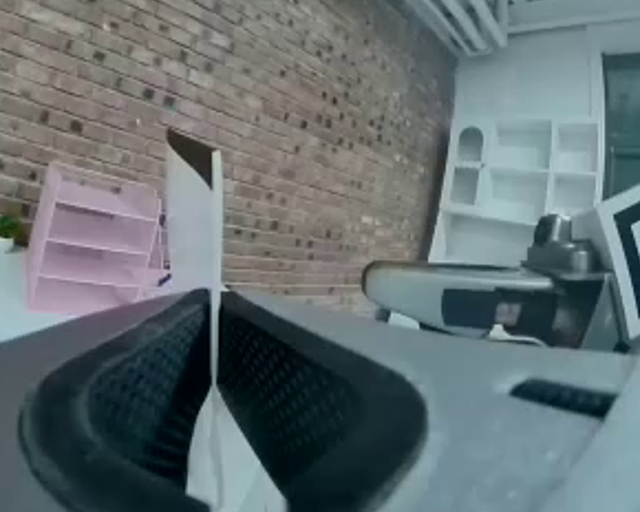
<question>the depth at the spot at pixel <486, 43>?
[A] 60.1in
[B] 28.5in
[C] 41.4in
[D] 87.3in</question>
<answer>D</answer>
<question>What's the distance between the spot at pixel <47, 265> and the spot at pixel <285, 12>?
[A] 30.0in
[B] 17.5in
[C] 51.4in
[D] 10.2in</question>
<answer>C</answer>
<question>Guess how far the spot at pixel <157, 248> is from the lens.
[A] 32.0in
[B] 50.4in</question>
<answer>A</answer>
<question>Can you see whether the spot at pixel <349, 168> or the spot at pixel <446, 201> is farther from the camera?
[A] the spot at pixel <446, 201>
[B] the spot at pixel <349, 168></question>
<answer>A</answer>
<question>Which sits further from the lens, the spot at pixel <285, 12> or the spot at pixel <47, 265>?
[A] the spot at pixel <285, 12>
[B] the spot at pixel <47, 265></question>
<answer>A</answer>
<question>How far does the camera sit from the spot at pixel <162, 153>?
[A] 37.9in
[B] 19.9in</question>
<answer>A</answer>
<question>How far does the spot at pixel <157, 248> sit from the spot at pixel <486, 43>?
[A] 223.0in
[B] 106.1in</question>
<answer>B</answer>
<question>Can you measure the spot at pixel <349, 168> to the spot at pixel <446, 201>?
[A] 38.7in
[B] 73.3in</question>
<answer>A</answer>
